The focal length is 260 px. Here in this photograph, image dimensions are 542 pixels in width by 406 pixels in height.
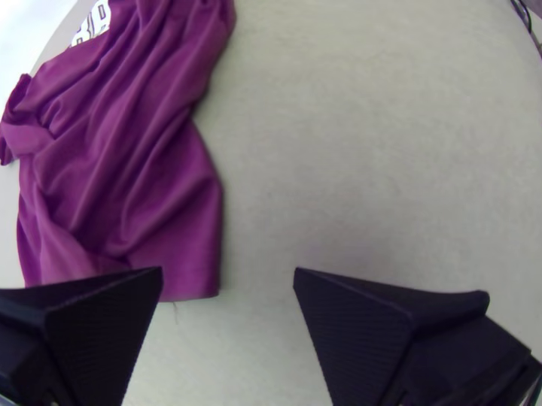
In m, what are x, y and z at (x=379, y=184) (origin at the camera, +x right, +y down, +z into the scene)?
(0.062, -0.010, 0.138)

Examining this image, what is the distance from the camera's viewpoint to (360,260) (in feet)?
0.434

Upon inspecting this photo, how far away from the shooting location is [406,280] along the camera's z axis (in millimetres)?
125

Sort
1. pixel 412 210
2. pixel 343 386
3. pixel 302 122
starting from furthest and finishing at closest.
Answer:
1. pixel 302 122
2. pixel 412 210
3. pixel 343 386

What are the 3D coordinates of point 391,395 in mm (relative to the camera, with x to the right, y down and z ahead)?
(33, 46, 46)

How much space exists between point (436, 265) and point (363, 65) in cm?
13.3

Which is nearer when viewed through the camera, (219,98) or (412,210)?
(412,210)

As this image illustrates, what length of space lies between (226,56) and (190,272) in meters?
0.157

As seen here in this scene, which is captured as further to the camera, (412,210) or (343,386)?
(412,210)

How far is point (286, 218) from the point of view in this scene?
0.144m

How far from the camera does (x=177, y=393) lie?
0.132 meters

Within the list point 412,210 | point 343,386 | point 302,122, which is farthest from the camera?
point 302,122

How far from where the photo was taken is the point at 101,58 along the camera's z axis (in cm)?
18.1

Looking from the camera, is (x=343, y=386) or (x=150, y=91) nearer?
(x=343, y=386)

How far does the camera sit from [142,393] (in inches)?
5.32

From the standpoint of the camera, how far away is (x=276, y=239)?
0.143 metres

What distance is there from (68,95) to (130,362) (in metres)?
0.235

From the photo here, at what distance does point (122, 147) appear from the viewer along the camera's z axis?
0.154m

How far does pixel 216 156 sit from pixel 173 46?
104 mm

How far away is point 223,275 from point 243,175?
2.35 inches

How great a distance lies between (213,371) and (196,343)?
21 mm

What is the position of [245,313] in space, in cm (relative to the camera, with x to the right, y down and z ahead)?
(-1.3, 6.2, 13.7)

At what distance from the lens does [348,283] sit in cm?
7.5
